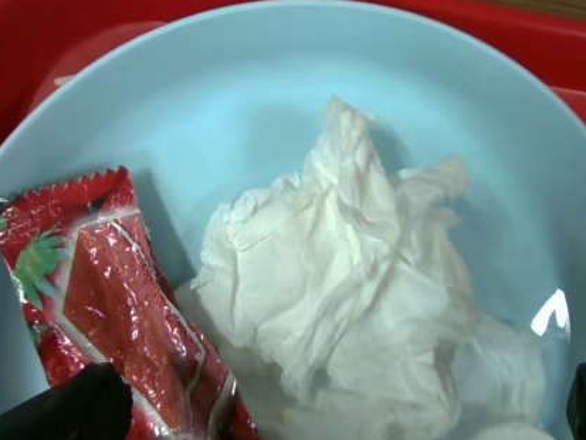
| camera range to the light blue plate seen at column 535, row 154 | 12 centimeters |
| the light blue plate seen at column 535, row 154 → the red shiny wrapper seen at column 108, row 322 length | 12 centimeters |
| straight-line distance the spot at pixel column 558, row 301 to the spot at pixel column 128, row 138 | 13 centimeters |
| depth of the red shiny wrapper seen at column 108, row 322 | 12 centimeters |
| point-to-point distance the spot at pixel column 324, row 328–the spot at pixel column 436, row 381 | 3 centimeters |
